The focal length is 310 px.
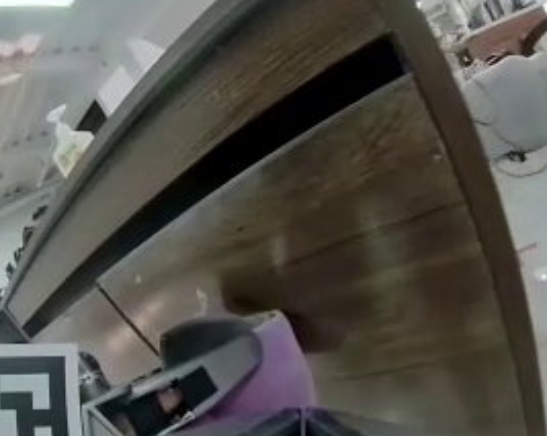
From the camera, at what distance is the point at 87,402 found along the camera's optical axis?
13.3 cm

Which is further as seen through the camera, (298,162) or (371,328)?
(371,328)

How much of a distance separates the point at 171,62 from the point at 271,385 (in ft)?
0.77

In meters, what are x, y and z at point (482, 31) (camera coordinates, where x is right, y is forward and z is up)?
(1.482, 1.848, 1.420)

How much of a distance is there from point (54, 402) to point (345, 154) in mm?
205

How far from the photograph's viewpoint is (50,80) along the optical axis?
313.6 centimetres

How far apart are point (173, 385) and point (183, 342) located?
46 mm

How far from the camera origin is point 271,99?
183 millimetres

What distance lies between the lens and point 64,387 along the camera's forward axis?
124 millimetres

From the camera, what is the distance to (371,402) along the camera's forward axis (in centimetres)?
26.3

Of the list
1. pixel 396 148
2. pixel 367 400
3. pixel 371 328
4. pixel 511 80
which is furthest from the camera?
pixel 511 80

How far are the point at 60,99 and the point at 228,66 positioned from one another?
4620mm

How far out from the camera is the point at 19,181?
4.13m

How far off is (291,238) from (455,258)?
113 millimetres

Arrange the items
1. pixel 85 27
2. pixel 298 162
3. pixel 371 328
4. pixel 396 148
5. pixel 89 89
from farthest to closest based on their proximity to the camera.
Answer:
1. pixel 89 89
2. pixel 85 27
3. pixel 371 328
4. pixel 298 162
5. pixel 396 148

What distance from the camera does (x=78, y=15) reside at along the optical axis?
8.513ft

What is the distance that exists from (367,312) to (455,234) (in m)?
0.09

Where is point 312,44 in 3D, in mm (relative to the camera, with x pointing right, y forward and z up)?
(20, 162, 97)

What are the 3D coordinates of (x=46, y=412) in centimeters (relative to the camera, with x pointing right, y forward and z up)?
(-11.1, 11.4, -8.8)

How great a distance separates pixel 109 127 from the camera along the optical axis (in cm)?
22.3

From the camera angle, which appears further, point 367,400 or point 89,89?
point 89,89

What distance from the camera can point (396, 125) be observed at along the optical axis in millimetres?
165

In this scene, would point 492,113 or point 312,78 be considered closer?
point 312,78
